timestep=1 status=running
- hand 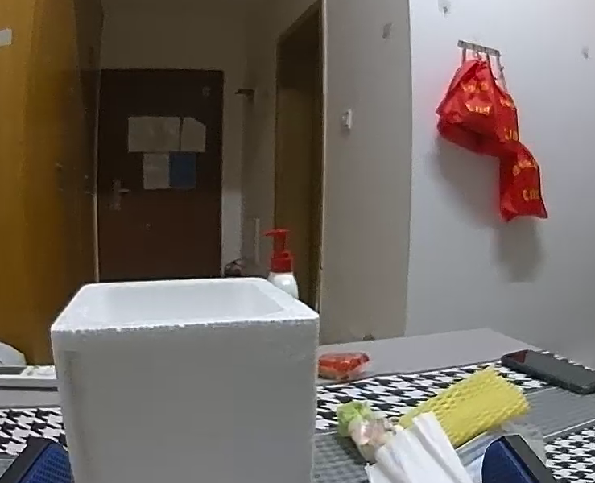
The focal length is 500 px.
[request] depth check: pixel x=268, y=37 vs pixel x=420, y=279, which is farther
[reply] That would be pixel x=268, y=37.
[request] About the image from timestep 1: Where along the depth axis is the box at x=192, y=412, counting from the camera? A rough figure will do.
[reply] Somewhere near 0.3 m.
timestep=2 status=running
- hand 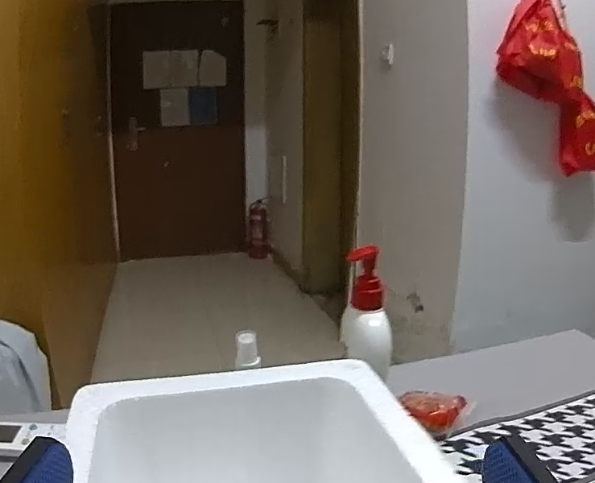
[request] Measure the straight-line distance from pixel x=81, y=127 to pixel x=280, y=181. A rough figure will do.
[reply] Just about 1.6 m.
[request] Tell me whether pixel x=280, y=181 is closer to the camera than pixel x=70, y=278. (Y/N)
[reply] N
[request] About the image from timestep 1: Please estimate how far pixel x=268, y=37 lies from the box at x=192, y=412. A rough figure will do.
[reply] Close to 3.4 m.
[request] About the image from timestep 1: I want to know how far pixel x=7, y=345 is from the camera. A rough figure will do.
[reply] Around 1.4 m.
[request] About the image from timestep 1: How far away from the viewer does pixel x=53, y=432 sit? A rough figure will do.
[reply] Depth: 0.4 m.
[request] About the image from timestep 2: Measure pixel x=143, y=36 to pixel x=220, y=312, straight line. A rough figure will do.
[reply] Best guess: 2.3 m.
